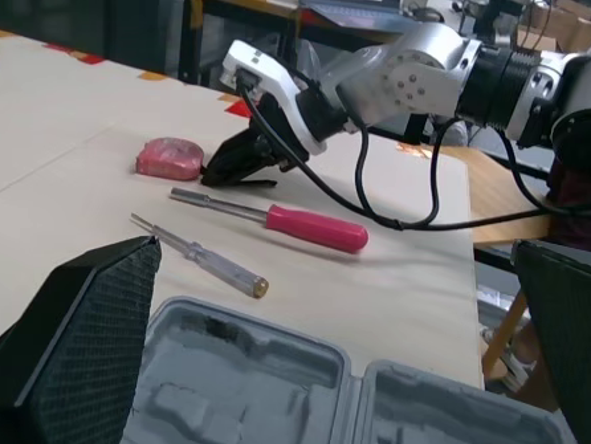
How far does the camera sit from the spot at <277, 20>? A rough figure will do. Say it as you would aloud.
One thousand two hundred ninety-seven millimetres.
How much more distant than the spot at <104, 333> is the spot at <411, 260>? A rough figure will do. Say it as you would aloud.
Three hundred sixty-six millimetres.
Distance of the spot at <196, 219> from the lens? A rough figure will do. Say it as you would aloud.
Four hundred twenty-nine millimetres.
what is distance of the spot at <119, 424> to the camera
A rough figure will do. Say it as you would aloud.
Eighty millimetres.
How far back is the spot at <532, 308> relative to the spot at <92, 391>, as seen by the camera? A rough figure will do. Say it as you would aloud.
Twenty-five millimetres.
